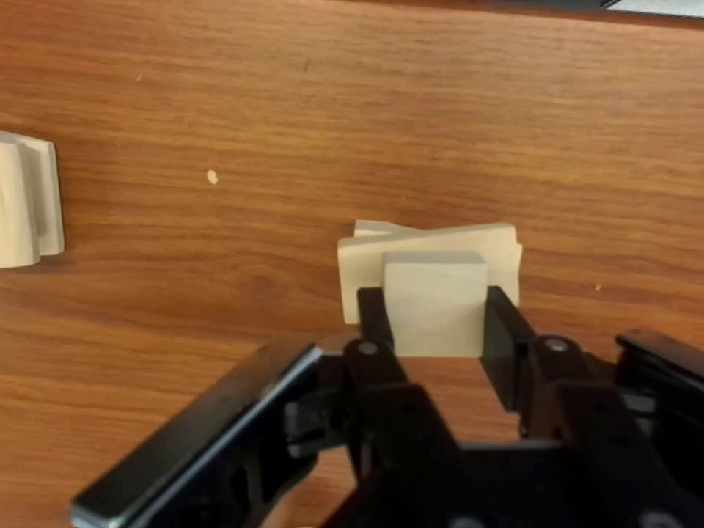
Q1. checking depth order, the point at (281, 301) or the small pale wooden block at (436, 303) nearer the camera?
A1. the small pale wooden block at (436, 303)

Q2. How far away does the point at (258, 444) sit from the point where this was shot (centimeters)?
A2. 10.0 centimeters

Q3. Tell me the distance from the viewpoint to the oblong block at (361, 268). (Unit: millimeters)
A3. 184 millimeters

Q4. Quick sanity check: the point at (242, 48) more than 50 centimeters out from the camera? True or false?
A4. false

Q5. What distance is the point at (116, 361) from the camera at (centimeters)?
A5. 24.5 centimeters

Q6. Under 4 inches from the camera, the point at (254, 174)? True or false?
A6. false

